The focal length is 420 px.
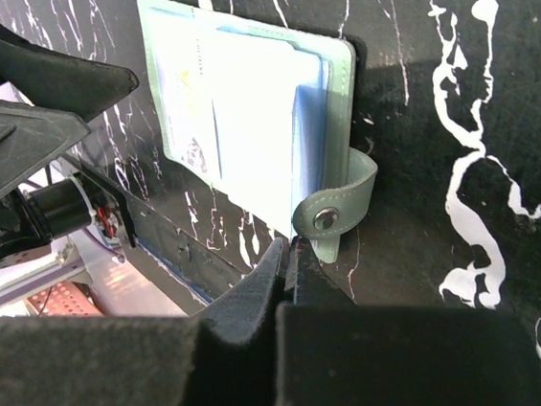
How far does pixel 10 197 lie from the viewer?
0.47 m

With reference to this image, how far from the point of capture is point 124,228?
473 mm

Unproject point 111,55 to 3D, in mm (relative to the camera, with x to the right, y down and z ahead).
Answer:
(-118, -111, 321)

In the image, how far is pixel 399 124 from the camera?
0.15m

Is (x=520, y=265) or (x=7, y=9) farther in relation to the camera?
(x=7, y=9)

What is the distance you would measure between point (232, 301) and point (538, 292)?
0.11 metres

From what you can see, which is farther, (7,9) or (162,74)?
(7,9)

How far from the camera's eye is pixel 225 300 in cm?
9.0

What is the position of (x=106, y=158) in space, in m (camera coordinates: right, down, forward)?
(-0.165, -0.045, 0.438)

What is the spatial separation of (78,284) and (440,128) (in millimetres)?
920

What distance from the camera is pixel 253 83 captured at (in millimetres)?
189

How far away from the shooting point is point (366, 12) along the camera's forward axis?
13.9 cm

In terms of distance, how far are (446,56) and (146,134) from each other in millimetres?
258

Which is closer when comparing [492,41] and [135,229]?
[492,41]

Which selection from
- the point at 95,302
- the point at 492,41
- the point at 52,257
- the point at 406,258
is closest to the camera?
the point at 492,41

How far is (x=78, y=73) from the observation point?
11.39 inches

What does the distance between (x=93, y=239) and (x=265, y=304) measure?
55.2 centimetres

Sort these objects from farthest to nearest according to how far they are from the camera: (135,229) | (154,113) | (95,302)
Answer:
1. (95,302)
2. (135,229)
3. (154,113)

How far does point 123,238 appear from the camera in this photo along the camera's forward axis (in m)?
0.50

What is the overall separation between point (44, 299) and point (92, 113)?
2.277 feet

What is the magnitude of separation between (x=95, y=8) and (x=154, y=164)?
0.12 m

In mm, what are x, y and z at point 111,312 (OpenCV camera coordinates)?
(-300, 209, 826)

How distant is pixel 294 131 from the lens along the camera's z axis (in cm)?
17.8
